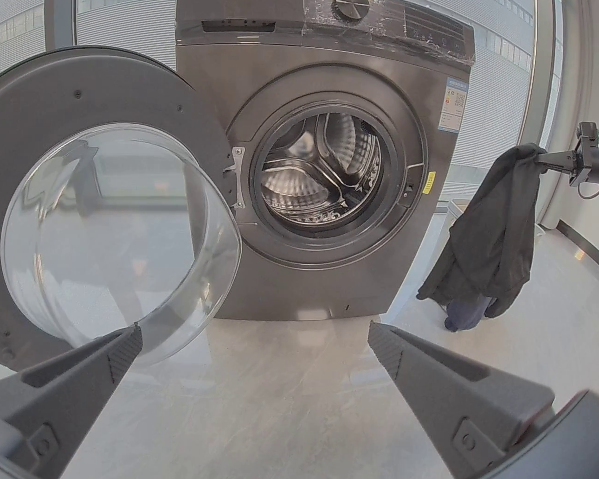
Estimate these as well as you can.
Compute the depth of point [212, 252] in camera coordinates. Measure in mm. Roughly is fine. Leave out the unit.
329
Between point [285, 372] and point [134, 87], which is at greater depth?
point [285, 372]
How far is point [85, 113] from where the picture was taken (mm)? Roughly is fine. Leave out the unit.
148
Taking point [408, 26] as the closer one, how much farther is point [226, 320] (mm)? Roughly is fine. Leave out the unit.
399
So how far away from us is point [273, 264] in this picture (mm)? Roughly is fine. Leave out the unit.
599
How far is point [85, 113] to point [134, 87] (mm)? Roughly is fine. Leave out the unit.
62
